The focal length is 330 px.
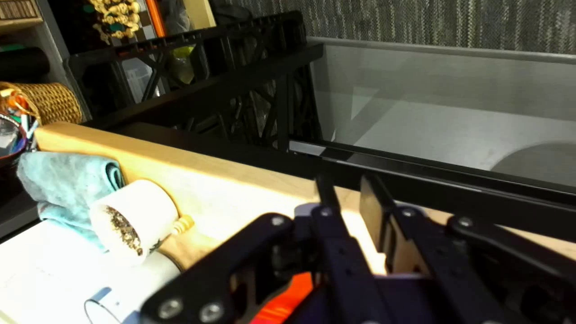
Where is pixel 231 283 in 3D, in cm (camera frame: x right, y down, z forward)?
(-1.6, 3.3, 9.0)

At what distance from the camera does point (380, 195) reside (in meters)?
0.146

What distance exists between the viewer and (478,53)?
39.22 inches

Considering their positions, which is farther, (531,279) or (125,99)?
(125,99)

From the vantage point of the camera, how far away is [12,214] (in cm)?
69.3

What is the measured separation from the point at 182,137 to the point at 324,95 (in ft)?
3.054

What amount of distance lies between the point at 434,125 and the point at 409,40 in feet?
0.981

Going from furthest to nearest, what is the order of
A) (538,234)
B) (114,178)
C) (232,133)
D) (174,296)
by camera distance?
1. (232,133)
2. (114,178)
3. (538,234)
4. (174,296)

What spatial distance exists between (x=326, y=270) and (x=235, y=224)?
262mm

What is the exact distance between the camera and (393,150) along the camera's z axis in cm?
125.4

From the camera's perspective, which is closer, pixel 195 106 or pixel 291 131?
pixel 195 106

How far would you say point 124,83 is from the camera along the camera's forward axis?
30.75 inches

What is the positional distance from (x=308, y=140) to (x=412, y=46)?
0.456 meters

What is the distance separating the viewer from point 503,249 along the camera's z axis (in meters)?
0.105

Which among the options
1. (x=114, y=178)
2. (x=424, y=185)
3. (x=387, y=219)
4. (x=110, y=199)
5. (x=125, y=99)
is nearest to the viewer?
(x=387, y=219)

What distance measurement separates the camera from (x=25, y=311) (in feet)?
1.115

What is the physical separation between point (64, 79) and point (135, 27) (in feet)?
0.858

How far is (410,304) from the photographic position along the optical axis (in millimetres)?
85

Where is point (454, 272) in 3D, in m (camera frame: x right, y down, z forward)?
(0.045, 0.030, 0.089)

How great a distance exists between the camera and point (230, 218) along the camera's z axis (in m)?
0.340

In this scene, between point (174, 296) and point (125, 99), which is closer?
point (174, 296)

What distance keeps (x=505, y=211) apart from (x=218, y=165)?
0.854 feet

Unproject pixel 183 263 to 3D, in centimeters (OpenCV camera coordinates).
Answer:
(-13.2, 12.7, 41.6)
